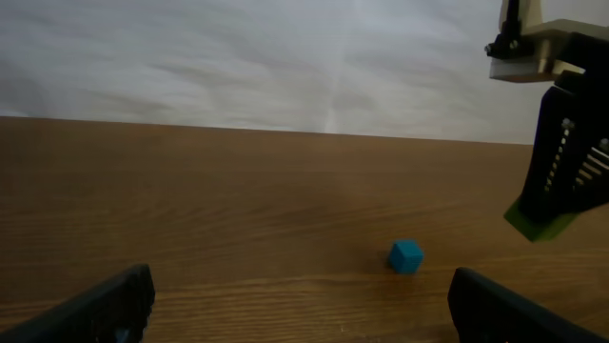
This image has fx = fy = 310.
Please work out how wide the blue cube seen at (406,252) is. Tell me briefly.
Edge to edge, the blue cube seen at (406,252) spans 3.7 centimeters.
